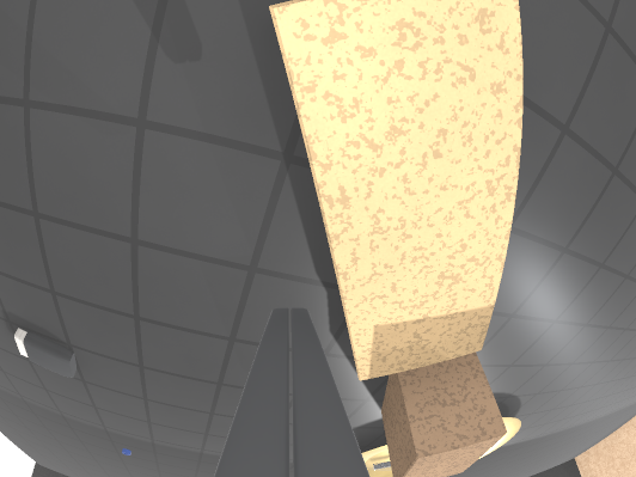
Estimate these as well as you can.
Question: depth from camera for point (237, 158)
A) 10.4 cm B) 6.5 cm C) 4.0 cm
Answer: A

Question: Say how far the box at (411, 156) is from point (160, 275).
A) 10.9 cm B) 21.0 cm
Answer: A

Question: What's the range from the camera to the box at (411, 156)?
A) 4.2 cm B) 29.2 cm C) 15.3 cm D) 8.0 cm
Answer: D

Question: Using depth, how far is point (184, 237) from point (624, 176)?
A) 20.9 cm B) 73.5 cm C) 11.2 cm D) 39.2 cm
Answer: A

